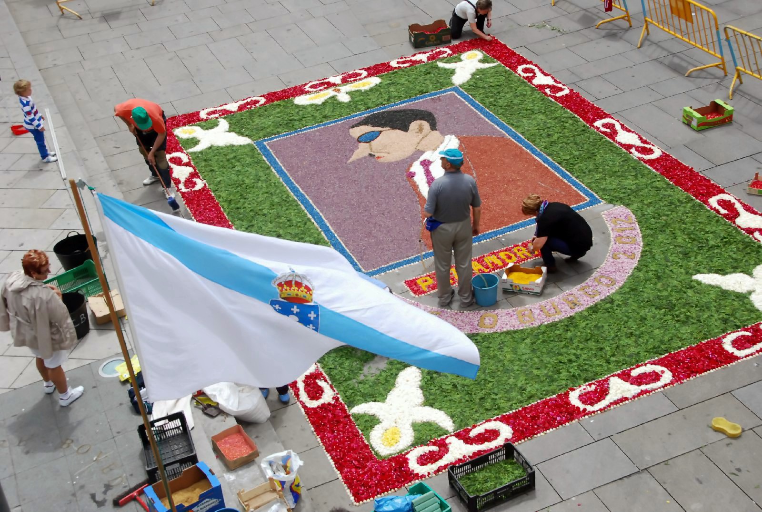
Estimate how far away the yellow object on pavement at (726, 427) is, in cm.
806.2
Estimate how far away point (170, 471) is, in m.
7.344
